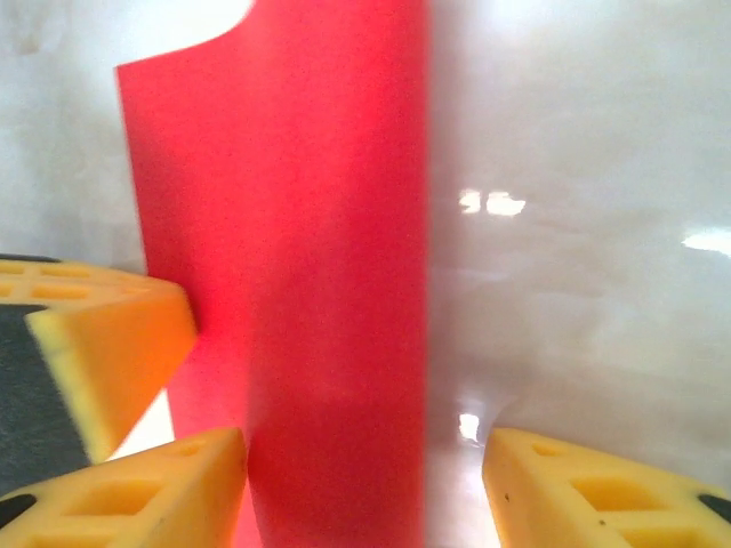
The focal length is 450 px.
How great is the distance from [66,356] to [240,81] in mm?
66

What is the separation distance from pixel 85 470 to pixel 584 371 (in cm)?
8.8

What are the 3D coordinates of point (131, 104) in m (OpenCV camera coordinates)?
(-0.060, -0.044, 0.113)

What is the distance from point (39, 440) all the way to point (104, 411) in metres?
0.01

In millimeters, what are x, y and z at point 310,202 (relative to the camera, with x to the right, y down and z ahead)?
(-12, -16, 94)

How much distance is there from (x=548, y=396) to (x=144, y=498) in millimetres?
74

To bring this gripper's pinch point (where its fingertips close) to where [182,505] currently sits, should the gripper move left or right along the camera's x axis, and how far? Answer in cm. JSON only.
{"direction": "left", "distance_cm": 2.7}

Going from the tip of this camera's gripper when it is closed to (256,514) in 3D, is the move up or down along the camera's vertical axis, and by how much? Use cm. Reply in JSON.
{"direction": "down", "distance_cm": 2.7}

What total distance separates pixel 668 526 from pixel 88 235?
147 millimetres

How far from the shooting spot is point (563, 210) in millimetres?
79

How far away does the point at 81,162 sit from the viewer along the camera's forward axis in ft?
0.41

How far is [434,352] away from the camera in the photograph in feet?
0.31

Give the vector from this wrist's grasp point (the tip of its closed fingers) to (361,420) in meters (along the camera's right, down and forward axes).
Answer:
(-0.002, -0.005, 0.002)

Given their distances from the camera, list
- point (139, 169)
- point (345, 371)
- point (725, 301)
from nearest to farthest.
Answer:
point (725, 301)
point (345, 371)
point (139, 169)

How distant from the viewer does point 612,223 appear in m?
0.08

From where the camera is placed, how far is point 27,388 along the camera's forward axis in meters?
0.08

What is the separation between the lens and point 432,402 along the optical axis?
0.317ft

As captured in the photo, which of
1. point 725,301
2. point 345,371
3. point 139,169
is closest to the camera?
point 725,301

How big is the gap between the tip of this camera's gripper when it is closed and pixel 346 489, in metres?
0.01

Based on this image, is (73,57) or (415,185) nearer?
(415,185)

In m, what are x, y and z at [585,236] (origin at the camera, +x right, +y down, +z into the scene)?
(0.039, -0.007, 0.078)

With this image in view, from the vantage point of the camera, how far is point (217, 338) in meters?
0.12

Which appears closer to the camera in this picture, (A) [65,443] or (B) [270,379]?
(A) [65,443]

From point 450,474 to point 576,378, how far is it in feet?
0.12

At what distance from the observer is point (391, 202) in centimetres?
8.5

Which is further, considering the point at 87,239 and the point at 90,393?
the point at 87,239

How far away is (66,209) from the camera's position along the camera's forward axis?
13.2cm
